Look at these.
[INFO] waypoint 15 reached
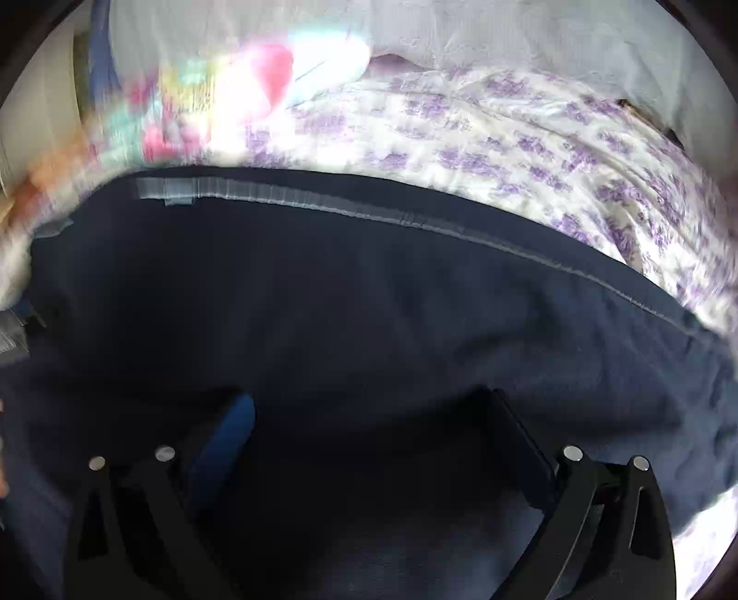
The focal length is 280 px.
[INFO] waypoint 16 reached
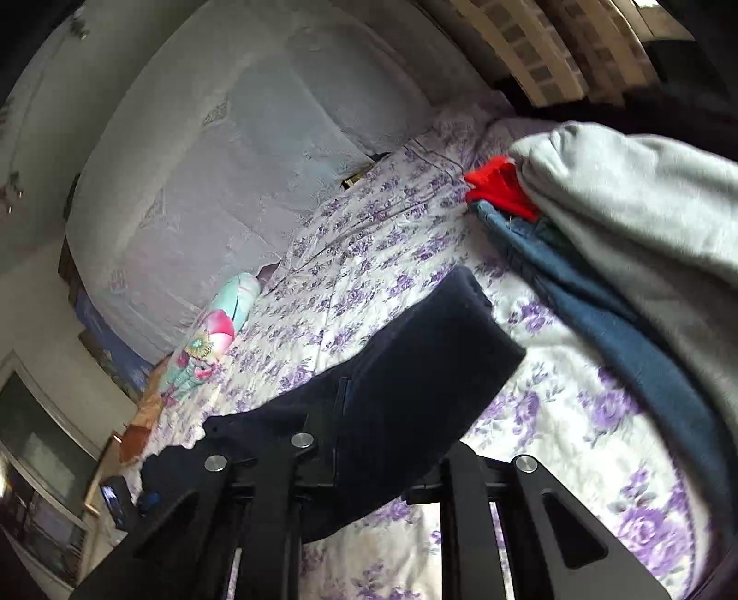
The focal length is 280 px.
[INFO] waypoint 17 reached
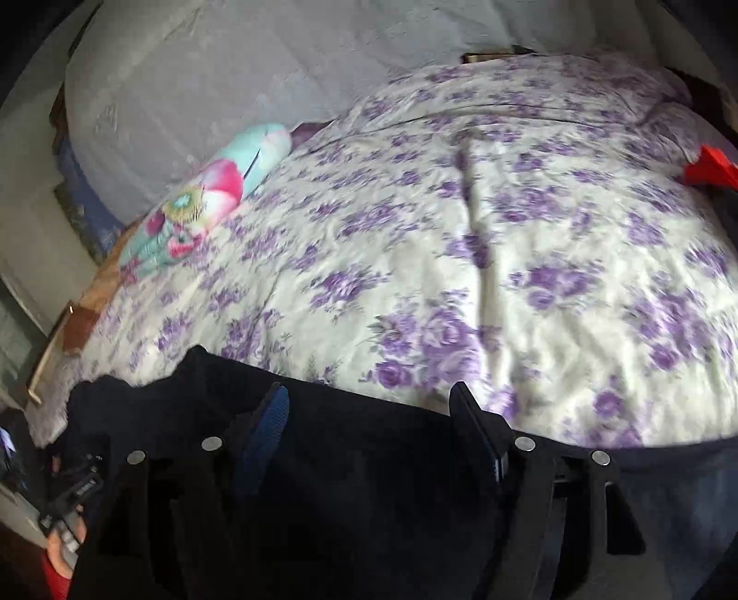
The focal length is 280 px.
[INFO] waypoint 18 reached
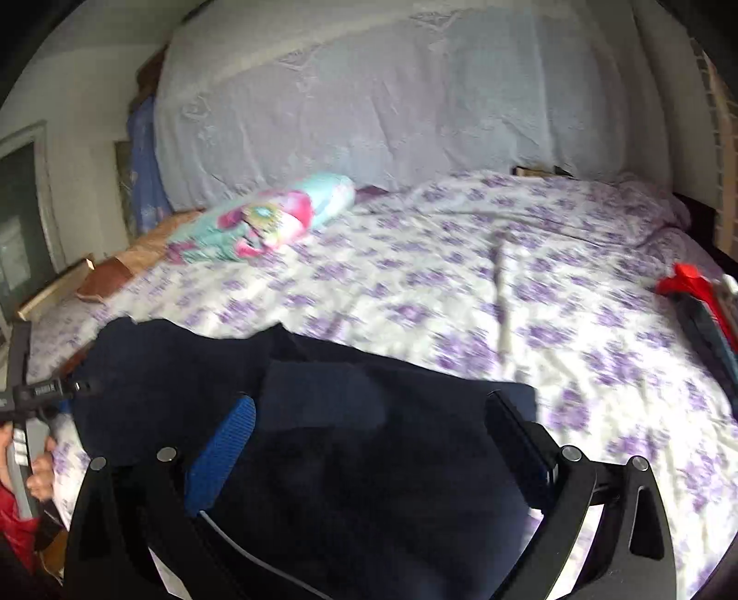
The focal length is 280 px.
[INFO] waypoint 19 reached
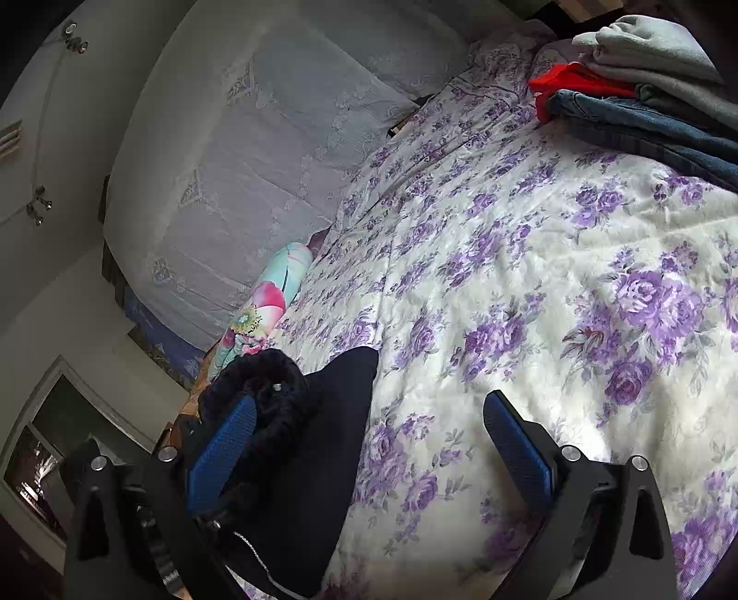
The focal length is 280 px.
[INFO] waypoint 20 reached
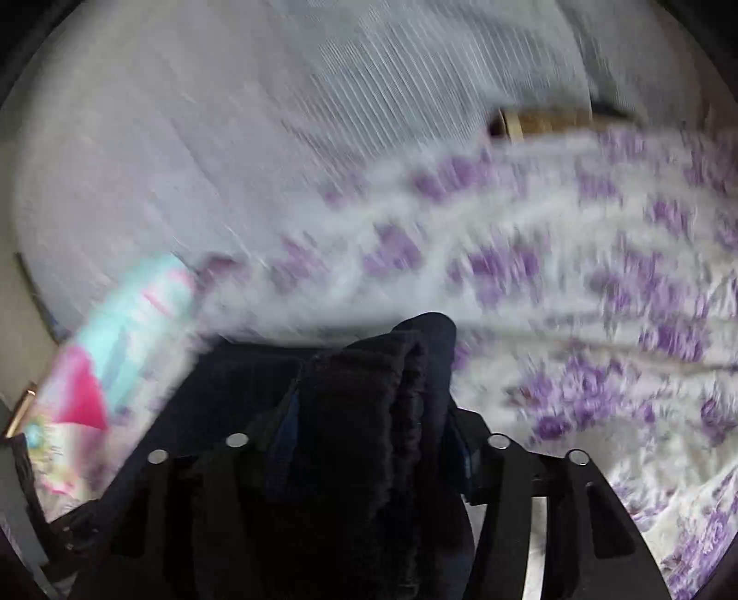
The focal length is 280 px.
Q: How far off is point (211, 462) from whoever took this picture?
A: 6.4 centimetres.
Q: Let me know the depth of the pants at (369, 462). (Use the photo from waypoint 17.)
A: 12.1 centimetres.
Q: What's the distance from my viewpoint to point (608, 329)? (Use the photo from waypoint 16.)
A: 13.4 centimetres.
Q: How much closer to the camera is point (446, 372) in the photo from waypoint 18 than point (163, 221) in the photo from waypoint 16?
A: 63.1 centimetres.
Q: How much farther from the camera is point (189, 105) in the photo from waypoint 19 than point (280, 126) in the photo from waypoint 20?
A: 41.8 centimetres.
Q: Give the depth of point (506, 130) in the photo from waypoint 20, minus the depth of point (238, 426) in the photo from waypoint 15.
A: 10.8 centimetres.
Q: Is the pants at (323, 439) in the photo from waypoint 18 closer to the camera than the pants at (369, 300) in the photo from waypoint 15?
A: No.
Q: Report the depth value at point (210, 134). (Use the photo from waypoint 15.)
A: 20.1 centimetres.
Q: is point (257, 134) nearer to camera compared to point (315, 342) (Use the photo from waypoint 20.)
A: No.
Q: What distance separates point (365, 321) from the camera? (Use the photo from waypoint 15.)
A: 11.9 centimetres.
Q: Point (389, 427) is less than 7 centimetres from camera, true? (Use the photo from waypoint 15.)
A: No.
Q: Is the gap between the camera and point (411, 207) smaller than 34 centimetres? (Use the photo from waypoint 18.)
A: No.
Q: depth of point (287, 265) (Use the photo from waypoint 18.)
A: 52.0 centimetres.
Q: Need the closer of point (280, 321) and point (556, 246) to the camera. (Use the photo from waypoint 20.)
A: Point (556, 246).
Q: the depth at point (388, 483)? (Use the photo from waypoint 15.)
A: 9.2 centimetres.
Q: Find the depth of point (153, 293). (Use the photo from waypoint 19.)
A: 114.5 centimetres.
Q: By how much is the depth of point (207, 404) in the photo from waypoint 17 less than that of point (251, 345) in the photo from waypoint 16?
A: 51.4 centimetres.
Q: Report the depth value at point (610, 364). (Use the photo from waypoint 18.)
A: 20.0 centimetres.
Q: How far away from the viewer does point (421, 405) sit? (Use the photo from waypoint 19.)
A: 16.3 centimetres.
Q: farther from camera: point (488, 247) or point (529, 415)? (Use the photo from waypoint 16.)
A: Point (488, 247).
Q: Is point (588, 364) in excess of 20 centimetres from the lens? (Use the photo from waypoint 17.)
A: No.
